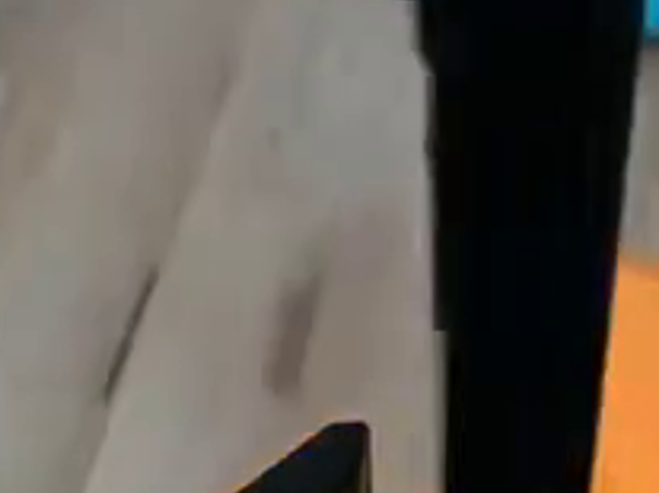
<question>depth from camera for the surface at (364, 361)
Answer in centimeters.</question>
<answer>About 27.8 centimeters.</answer>
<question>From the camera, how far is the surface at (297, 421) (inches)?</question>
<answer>It's roughly 10.5 inches from the lens.</answer>
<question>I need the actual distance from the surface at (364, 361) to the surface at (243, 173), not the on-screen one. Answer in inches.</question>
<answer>Roughly 2.8 inches in a straight line.</answer>
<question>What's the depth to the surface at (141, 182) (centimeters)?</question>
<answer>Roughly 31.1 centimeters from the viewpoint.</answer>
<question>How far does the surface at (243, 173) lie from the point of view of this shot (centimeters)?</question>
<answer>That's 31.3 centimeters.</answer>
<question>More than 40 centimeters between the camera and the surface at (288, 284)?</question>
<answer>No.</answer>
